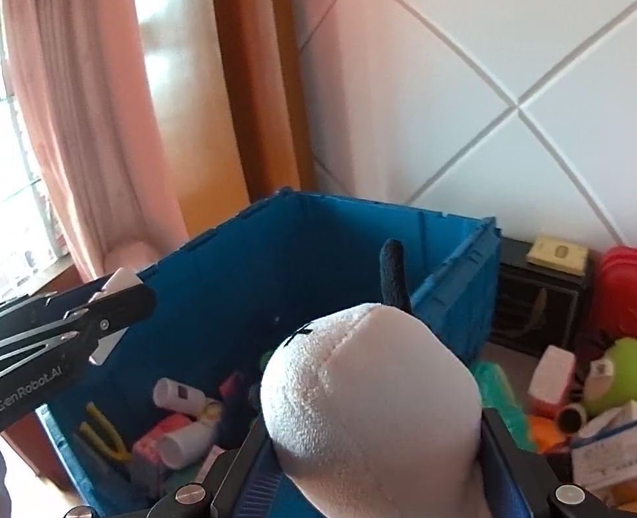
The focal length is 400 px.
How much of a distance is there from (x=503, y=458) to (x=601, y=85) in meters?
0.665

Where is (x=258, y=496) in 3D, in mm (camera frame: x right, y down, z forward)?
(-16, 56, 85)

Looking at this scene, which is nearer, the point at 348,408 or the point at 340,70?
the point at 348,408

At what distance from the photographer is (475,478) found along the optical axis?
0.304 feet

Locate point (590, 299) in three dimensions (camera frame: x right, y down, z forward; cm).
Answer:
(44.8, 5.6, 56.3)

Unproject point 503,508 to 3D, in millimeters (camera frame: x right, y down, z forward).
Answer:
(41, 56, 72)

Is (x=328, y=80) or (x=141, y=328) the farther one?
(x=328, y=80)

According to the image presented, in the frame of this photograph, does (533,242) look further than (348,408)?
Yes

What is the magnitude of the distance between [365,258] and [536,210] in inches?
12.80

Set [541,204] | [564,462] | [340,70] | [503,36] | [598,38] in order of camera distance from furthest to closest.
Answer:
[340,70] → [541,204] → [503,36] → [598,38] → [564,462]

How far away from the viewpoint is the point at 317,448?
3.55 inches

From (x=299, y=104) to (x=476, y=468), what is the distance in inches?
32.17

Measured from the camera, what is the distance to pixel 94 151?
4.193 ft

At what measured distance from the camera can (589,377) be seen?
47.4 cm

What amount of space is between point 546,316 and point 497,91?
39.0 cm

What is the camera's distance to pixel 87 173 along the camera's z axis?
125.1 cm

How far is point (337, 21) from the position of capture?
0.694 meters

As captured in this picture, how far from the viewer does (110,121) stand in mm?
1251

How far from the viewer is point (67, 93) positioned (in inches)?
45.12

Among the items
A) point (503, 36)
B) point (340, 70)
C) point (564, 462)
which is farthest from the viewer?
point (340, 70)

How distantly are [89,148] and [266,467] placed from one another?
4.928 feet

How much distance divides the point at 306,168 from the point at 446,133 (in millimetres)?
310

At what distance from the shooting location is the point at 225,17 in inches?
28.85
